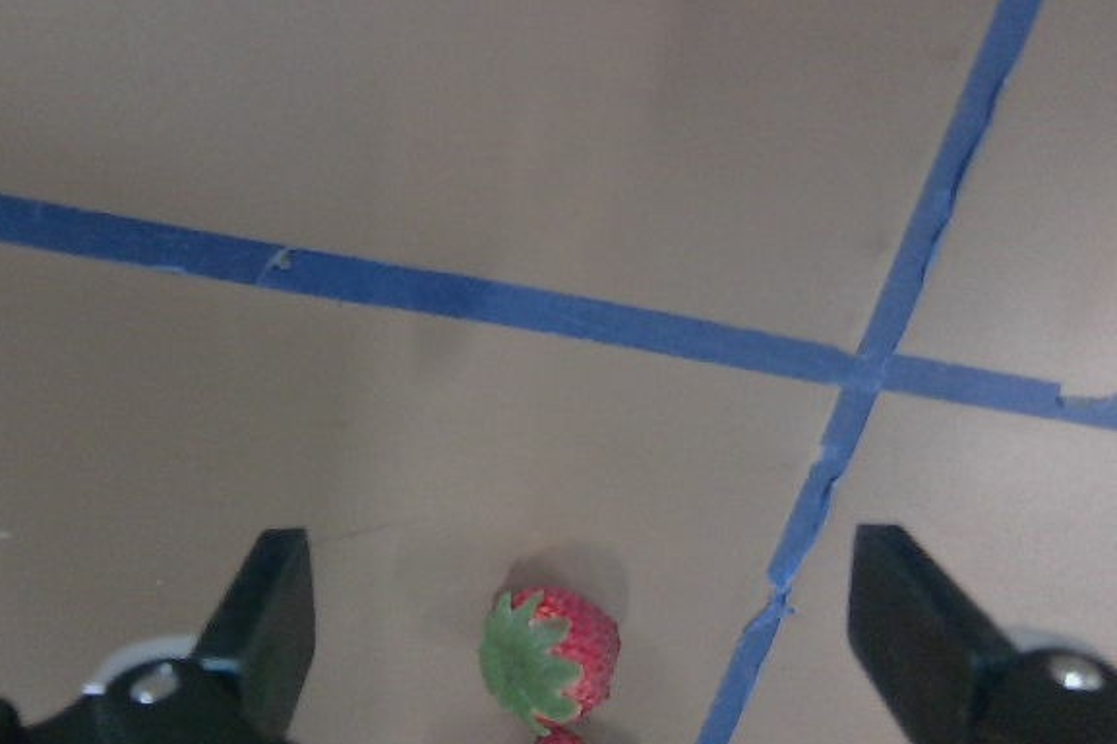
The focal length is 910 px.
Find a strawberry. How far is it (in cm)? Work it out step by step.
Position in the image: (550, 644)
Endpoints: (495, 611), (603, 699)
Size in pixels = sqrt((603 - 495)**2 + (699 - 611)**2) = 139 px
True size ~ 3.1 cm
Distance = focal length * true size / size in pixels = 910 * 3.1 / 139 = 20.3 cm
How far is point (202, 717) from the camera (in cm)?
9.5
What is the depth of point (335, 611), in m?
0.219
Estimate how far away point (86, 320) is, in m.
0.184
